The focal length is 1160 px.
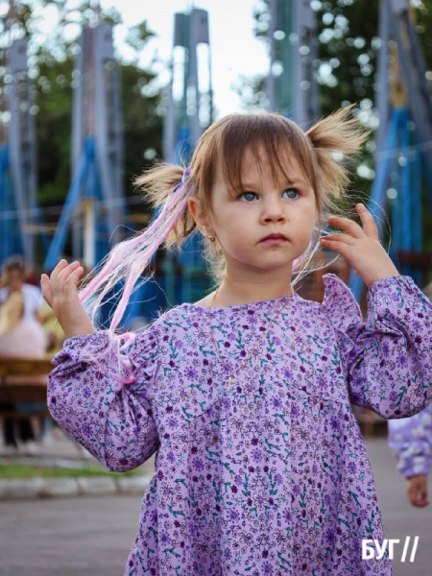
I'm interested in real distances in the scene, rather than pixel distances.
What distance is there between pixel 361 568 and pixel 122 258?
0.91 m

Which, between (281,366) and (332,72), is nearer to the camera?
(281,366)

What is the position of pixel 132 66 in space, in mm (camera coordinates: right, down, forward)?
(-2717, -7240, 37906)

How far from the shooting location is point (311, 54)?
18.9 m

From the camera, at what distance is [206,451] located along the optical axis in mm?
2439

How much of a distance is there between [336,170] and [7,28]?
874 inches

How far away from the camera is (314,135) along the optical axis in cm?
267

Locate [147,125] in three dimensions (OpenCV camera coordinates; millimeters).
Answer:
(-2203, -5223, 37188)

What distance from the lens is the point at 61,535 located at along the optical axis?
6004 millimetres

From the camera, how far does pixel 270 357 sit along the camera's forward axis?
2.46 metres

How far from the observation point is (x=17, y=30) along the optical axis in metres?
23.7

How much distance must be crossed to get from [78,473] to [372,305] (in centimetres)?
643

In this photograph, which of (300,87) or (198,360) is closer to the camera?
(198,360)

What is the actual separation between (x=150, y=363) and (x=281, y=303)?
319mm

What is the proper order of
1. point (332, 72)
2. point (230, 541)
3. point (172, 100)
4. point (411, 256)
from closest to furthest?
point (230, 541), point (411, 256), point (172, 100), point (332, 72)

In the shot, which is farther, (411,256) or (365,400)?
(411,256)

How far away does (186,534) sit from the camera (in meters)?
2.39

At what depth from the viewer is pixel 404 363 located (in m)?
2.42

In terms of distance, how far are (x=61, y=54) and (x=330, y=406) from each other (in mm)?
34264

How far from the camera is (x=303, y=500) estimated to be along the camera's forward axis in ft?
7.88

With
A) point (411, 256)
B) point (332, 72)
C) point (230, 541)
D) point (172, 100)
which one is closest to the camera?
point (230, 541)

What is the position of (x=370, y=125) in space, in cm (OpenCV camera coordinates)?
(367, -388, 2762)

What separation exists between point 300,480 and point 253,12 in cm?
2713
